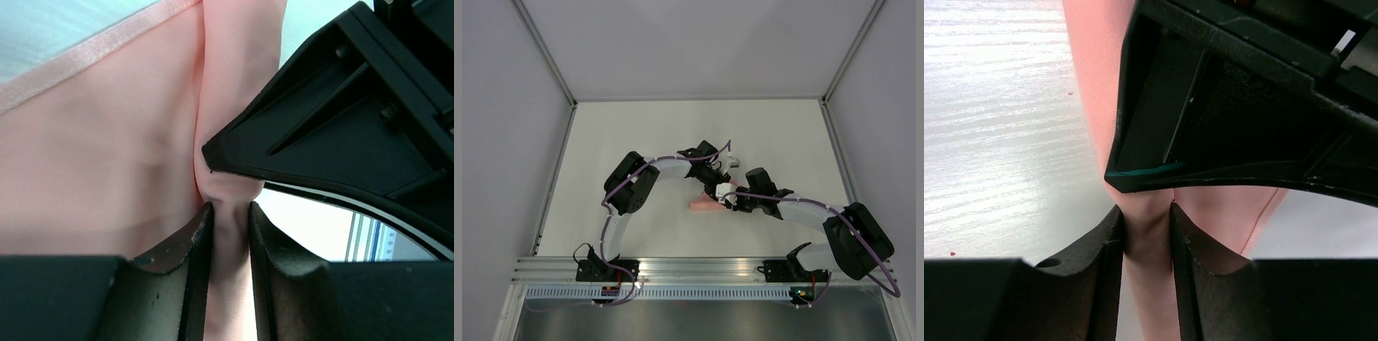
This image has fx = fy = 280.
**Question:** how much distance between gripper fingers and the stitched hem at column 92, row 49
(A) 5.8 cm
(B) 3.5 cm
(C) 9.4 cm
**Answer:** C

